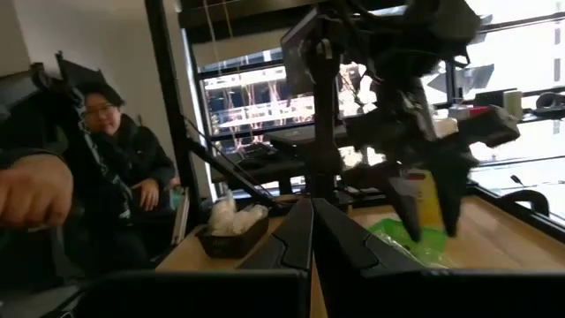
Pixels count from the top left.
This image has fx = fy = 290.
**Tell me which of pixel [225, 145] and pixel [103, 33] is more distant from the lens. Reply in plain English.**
For pixel [225, 145] versus pixel [103, 33], the deeper object is pixel [225, 145].

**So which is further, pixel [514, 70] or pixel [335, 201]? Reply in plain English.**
Comparing how far pixel [514, 70] and pixel [335, 201] are from the camera, the farther is pixel [514, 70].

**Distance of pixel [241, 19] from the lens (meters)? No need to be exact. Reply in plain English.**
The range from the camera to pixel [241, 19] is 3.1m.

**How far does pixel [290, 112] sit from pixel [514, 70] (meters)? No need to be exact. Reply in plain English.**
From pixel [514, 70] to pixel [290, 112] it is 2.6m.

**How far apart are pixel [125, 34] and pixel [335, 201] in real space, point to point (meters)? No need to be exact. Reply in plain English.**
Pixel [125, 34] and pixel [335, 201] sit about 3.3m from each other.

